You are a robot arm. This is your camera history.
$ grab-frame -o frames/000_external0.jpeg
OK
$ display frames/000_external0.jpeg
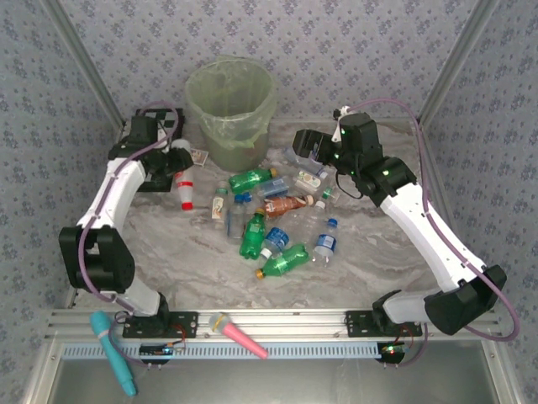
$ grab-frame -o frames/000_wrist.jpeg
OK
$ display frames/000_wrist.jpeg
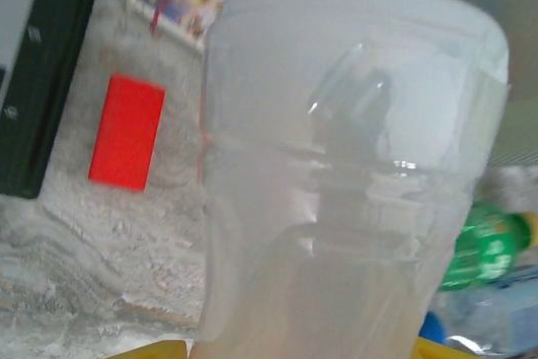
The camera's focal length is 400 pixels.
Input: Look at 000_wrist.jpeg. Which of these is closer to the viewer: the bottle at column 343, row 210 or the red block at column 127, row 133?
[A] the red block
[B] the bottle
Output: B
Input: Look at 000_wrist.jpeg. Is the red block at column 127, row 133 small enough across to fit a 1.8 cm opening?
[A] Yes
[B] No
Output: B
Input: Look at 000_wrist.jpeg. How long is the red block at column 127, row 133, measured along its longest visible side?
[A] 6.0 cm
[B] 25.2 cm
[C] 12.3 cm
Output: A
